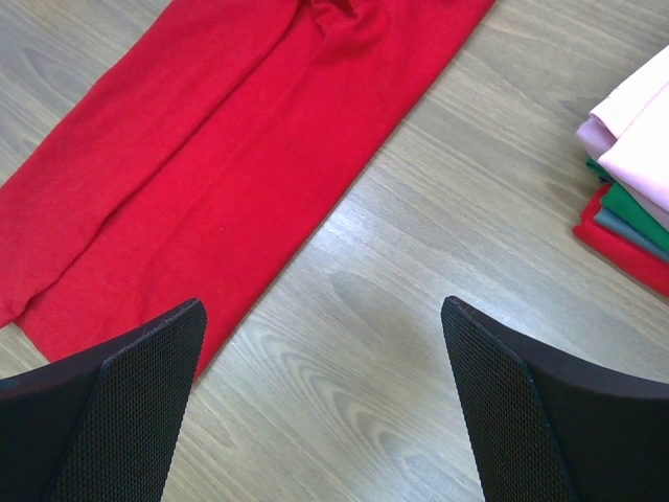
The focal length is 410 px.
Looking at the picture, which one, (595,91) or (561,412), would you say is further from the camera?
(595,91)

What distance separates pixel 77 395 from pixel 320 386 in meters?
0.23

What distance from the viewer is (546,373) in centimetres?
7.9

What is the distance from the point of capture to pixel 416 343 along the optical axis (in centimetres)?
28.7

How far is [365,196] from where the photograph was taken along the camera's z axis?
1.018 ft

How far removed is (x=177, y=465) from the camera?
0.30m

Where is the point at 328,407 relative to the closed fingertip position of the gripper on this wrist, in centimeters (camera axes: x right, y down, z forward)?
(0.0, 9.0, 14.2)

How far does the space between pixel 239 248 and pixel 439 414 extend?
0.617 ft

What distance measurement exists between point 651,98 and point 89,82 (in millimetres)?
431

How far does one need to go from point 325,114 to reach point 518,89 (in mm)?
146

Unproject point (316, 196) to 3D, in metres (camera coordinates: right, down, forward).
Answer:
(-0.016, -0.044, 0.315)

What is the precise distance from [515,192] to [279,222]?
0.572 ft

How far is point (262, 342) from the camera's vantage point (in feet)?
1.00

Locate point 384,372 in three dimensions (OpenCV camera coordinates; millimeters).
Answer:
(33, 84, 288)

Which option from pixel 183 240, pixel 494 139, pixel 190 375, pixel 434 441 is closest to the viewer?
pixel 190 375

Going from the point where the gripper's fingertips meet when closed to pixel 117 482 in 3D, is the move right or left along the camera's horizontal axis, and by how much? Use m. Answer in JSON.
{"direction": "left", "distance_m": 0.043}

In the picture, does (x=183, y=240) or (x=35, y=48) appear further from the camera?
(x=35, y=48)

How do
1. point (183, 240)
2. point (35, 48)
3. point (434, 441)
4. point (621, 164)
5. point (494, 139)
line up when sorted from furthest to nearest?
point (35, 48) → point (183, 240) → point (494, 139) → point (434, 441) → point (621, 164)

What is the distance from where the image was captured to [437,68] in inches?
12.26

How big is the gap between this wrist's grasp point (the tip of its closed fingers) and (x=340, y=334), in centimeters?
15.4

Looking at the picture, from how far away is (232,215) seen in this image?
323 mm

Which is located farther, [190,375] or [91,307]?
[91,307]

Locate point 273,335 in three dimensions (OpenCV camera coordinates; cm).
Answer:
(-4.8, 6.1, 30.6)

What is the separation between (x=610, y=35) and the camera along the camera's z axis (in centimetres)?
29.7

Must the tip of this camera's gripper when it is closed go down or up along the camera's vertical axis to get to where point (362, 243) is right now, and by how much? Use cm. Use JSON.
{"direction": "up", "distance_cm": 2.7}

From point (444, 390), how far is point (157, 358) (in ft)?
0.72

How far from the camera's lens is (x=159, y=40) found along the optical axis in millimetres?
358
